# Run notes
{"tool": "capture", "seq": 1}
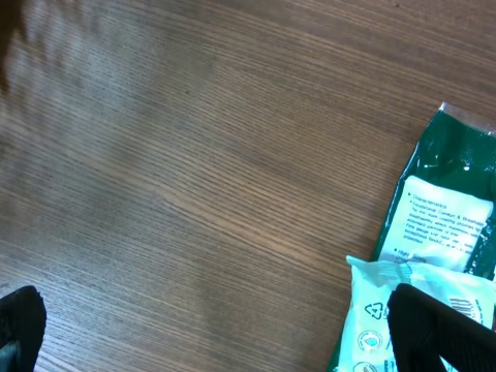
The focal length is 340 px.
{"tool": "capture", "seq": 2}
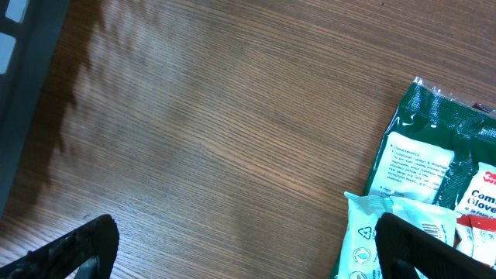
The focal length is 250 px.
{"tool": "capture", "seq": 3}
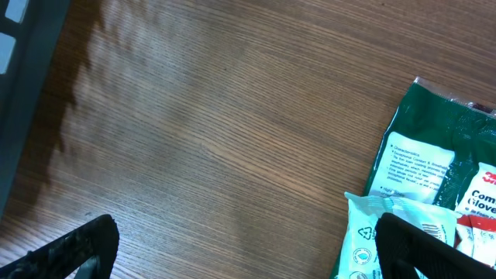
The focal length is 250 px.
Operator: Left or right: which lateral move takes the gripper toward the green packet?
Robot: right
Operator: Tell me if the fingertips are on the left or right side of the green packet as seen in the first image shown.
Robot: left
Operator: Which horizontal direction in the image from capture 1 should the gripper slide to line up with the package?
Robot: right
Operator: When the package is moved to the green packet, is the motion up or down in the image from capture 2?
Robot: up
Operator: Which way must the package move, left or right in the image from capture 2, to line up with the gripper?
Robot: left
